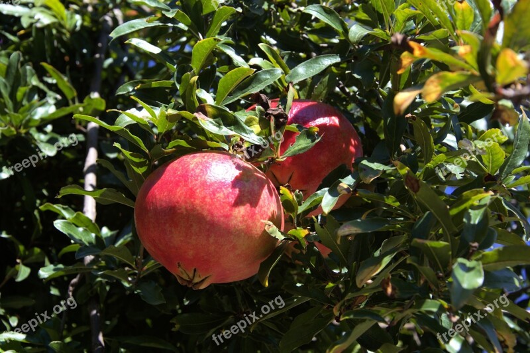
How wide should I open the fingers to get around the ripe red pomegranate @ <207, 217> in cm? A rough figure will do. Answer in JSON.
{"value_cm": 9}
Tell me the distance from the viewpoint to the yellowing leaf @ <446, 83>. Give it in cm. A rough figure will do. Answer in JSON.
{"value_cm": 47}
